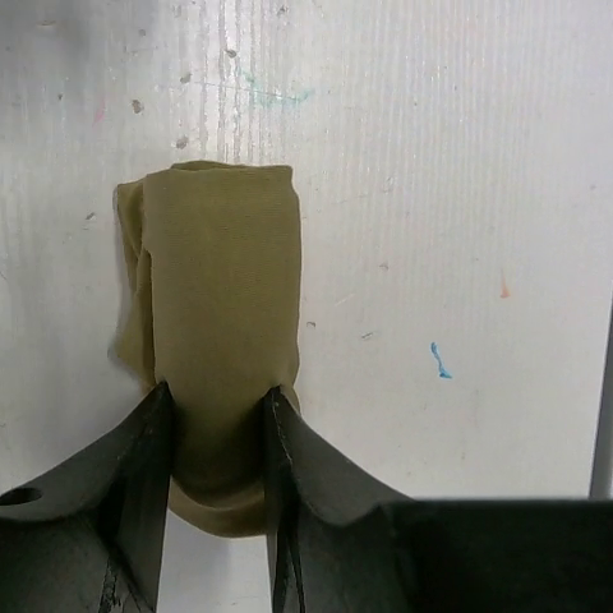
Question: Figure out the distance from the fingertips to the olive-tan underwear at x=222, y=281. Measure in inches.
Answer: Around 1.7 in.

